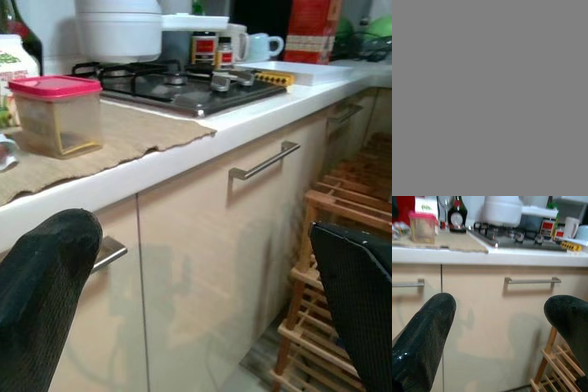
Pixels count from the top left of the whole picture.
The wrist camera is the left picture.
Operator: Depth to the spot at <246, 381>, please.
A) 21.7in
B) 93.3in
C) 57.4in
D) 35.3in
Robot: D
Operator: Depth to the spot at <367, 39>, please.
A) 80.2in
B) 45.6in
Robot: B
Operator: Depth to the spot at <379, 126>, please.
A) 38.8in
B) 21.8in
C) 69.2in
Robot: A
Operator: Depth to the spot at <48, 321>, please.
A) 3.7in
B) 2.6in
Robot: B
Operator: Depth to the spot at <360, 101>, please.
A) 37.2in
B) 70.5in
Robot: A
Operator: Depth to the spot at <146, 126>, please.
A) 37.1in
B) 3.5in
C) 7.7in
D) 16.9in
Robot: D
